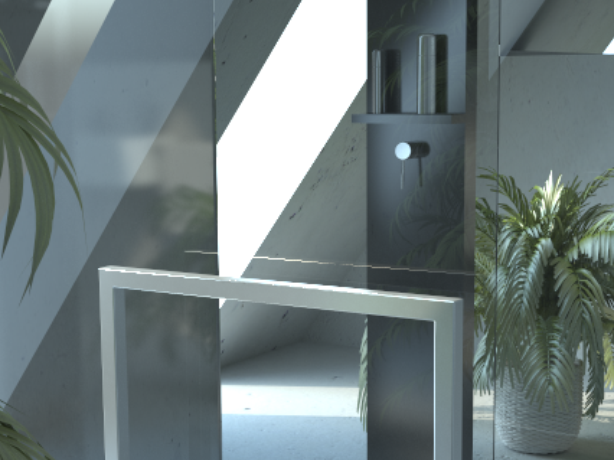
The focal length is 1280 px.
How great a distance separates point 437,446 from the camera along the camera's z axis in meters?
1.76

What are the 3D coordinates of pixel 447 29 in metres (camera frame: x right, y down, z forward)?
(0.20, -0.28, 1.83)

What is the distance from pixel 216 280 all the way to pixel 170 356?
0.94 feet

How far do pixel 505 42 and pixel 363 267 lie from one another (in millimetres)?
1086

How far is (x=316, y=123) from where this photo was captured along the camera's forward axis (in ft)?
6.43

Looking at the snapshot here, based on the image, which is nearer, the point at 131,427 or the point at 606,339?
the point at 131,427

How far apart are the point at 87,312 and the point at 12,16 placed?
1.78ft

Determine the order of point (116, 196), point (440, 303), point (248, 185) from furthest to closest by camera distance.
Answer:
point (116, 196) > point (248, 185) > point (440, 303)

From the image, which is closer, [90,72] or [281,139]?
[281,139]

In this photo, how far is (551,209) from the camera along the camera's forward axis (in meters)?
2.84

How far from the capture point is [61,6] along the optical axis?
2206 millimetres

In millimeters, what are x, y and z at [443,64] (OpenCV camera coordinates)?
(194, -236, 1838)

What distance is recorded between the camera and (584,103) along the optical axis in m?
2.78

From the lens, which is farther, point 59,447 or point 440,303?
point 59,447

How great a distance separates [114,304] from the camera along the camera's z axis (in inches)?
80.7

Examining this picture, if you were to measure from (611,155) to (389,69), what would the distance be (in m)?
1.02

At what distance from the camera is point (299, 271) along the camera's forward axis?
78.9 inches

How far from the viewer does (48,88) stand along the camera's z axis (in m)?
2.24

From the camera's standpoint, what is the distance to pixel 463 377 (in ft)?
6.14

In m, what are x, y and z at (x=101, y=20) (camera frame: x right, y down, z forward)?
(-0.35, -0.35, 2.16)

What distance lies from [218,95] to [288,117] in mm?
138

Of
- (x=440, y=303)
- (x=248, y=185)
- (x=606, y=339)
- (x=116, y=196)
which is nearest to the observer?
(x=440, y=303)

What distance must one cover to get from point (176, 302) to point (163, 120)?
0.30 meters
